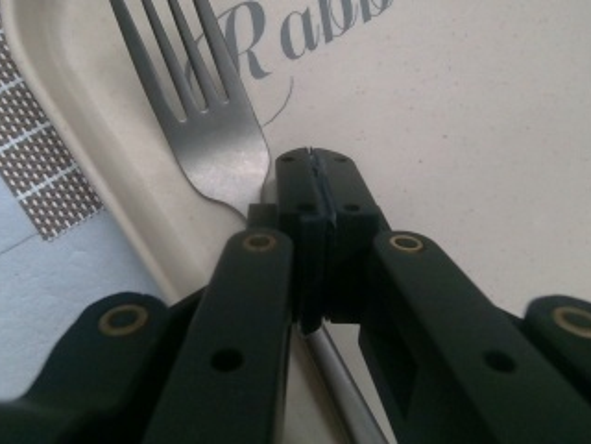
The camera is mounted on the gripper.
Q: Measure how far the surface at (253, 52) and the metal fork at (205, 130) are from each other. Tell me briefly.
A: Around 0.025 m.
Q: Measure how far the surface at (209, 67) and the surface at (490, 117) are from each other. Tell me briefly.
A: Around 0.084 m.
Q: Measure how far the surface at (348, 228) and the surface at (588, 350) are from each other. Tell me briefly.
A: Around 0.043 m.
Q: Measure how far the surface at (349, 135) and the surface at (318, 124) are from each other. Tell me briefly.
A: Around 0.009 m.
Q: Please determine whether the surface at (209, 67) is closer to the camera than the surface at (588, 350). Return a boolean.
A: false
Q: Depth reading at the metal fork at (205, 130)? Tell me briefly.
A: Maybe 0.104 m.
